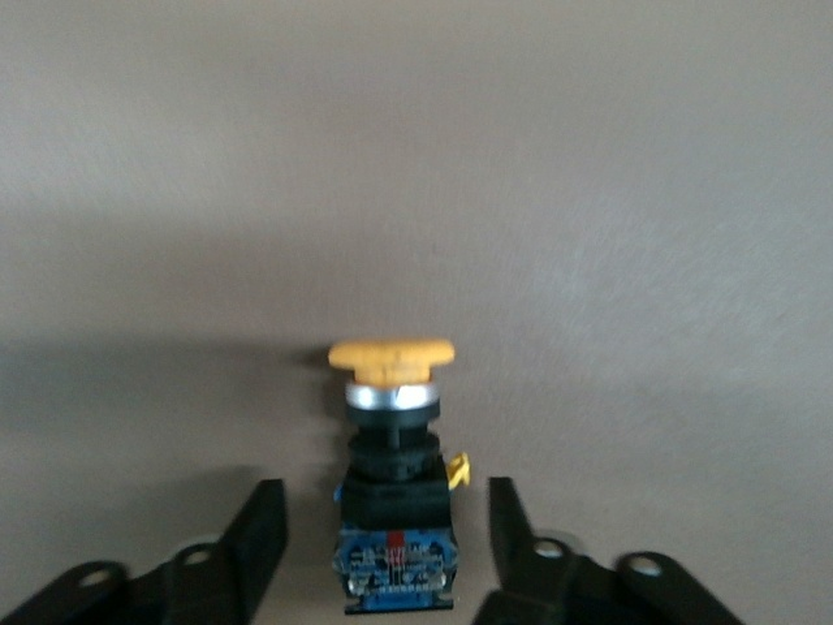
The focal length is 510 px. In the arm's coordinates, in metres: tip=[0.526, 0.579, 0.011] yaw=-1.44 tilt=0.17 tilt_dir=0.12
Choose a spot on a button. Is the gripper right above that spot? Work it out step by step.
Button: at (393, 500)
Going straight down, the gripper lands at: (386, 498)
Error right in the picture ≈ 0.003 m
Error up in the picture ≈ 0.004 m
Picture right, in the arm's axes = (cos(yaw), sin(yaw)) = (cos(-1.44), sin(-1.44)) = (0.130, -0.991)
Picture up, in the arm's axes = (-sin(yaw), cos(yaw)) = (0.991, 0.130)
Move = error right · picture right + error up · picture up = 0.003 · (0.130, -0.991) + 0.004 · (0.991, 0.130) = (0.004, -0.002) m
Target = tip + move = (0.526, 0.579) + (0.004, -0.002) = (0.530, 0.577) m
Length of the move = √(0.004² + (-0.002)²) = 0.004 m
Lined up (within 0.02 m)? 0.004 < 0.02, so yes
